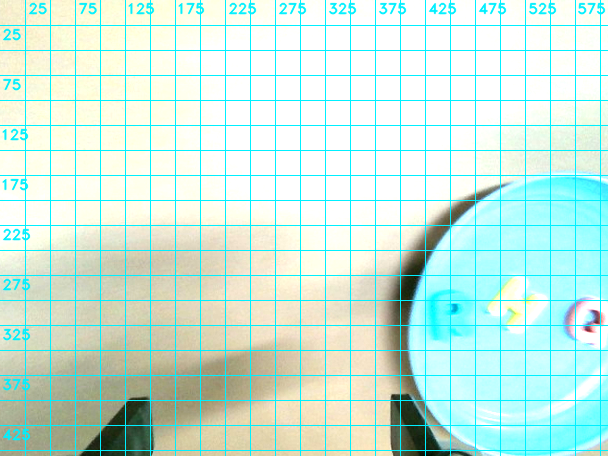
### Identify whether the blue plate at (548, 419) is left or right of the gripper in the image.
Right.

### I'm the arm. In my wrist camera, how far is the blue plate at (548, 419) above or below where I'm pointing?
Down 7.7 centimetres.

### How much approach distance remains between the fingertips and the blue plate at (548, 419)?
Approximately 12.0 centimetres.

